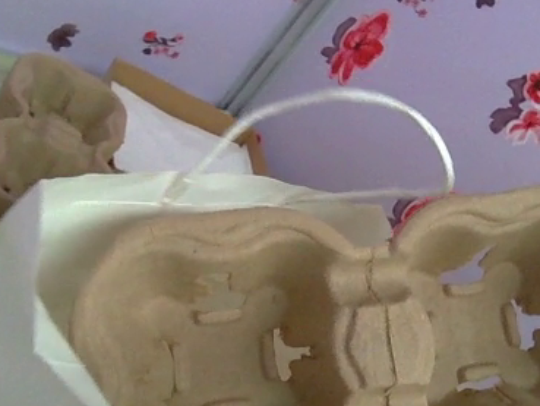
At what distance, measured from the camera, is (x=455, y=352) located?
0.23 meters

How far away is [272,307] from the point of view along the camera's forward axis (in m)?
0.22

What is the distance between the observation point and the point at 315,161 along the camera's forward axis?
0.89 metres

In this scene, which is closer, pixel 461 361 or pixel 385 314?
pixel 385 314

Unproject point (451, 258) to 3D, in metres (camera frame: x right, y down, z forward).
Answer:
(0.073, 0.023, 0.229)

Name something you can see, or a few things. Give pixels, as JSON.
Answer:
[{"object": "thin white cord handle", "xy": [338, 97]}]

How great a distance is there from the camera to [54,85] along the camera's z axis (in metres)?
0.55

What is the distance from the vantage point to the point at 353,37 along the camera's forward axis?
0.85m

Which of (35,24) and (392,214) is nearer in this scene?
(35,24)

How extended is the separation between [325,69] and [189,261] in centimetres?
72.8

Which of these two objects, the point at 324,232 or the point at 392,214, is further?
the point at 392,214

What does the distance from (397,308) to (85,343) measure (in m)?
0.11

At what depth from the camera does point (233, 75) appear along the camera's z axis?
93.8 centimetres

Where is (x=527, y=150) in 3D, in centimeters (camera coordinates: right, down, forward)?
(31.2, -6.3, 69.2)

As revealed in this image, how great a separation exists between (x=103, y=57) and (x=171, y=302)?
0.65 meters

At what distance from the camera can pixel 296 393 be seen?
8.55 inches

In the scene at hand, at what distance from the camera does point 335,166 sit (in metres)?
0.86

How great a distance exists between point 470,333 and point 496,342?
0.01 meters
